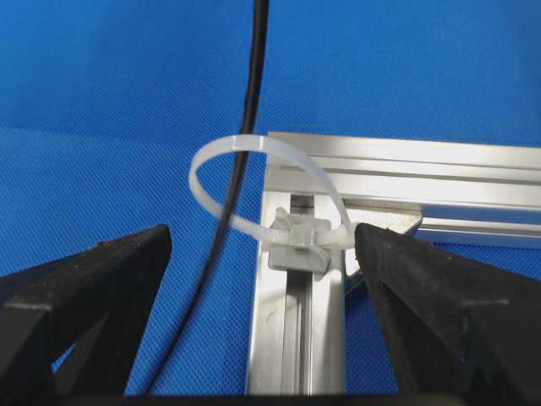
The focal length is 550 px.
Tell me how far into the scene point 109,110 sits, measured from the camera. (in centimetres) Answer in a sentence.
Seen from the camera, point 109,110 lies at a depth of 24.3 cm.
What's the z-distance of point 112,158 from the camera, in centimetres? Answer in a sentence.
Point 112,158 lies at roughly 23.0 cm from the camera.
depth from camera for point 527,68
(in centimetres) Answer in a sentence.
The camera is separated from point 527,68 by 25.7 cm.
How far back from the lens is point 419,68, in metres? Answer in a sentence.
Point 419,68 has a depth from the camera of 0.257 m.
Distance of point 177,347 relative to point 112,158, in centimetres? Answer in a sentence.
The distance of point 112,158 from point 177,347 is about 8.6 cm.
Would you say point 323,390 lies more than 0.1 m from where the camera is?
Yes.
